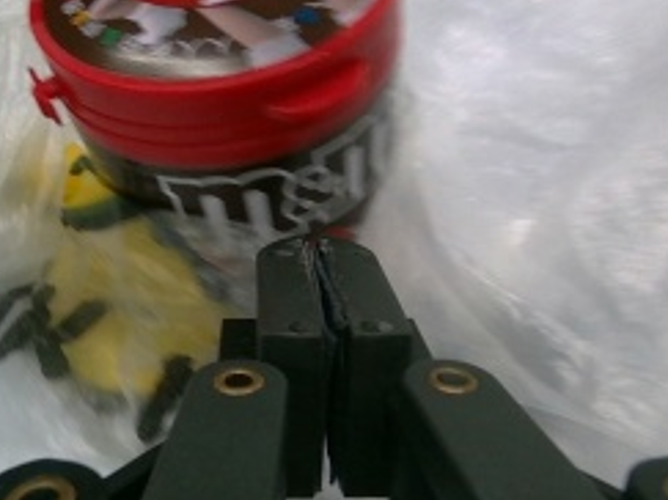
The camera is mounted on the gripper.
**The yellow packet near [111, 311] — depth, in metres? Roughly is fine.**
0.13 metres

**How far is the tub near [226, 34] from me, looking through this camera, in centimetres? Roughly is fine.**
10 centimetres

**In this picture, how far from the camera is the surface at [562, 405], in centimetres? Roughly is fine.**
12 centimetres

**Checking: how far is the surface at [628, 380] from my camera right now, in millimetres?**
126 millimetres

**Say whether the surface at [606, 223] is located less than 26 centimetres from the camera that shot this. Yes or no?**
yes

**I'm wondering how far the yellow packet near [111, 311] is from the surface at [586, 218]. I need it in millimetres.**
115 millimetres

